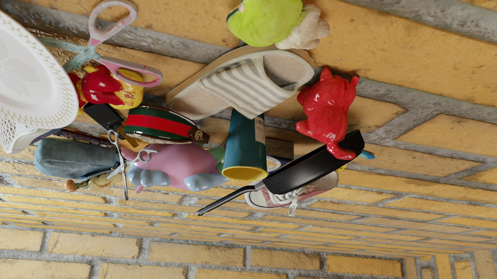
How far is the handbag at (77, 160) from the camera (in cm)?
81.6
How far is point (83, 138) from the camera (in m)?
0.766
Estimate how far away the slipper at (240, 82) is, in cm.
54.3
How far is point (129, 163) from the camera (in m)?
0.668
